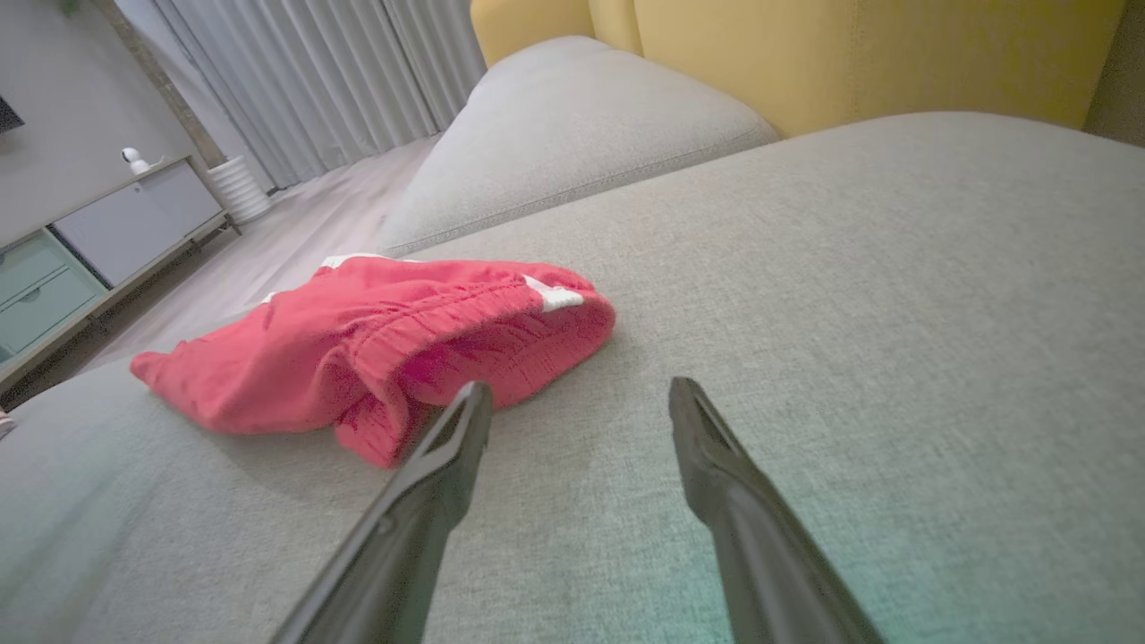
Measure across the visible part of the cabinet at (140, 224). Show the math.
Actual span ≈ 33.3 cm
Edges: (119, 189), (159, 256)
Span in pixels = √((159 - 119)² + (256 - 189)²) = 78 px
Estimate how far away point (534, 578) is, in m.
0.135
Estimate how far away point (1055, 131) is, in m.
0.269
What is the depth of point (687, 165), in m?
0.515
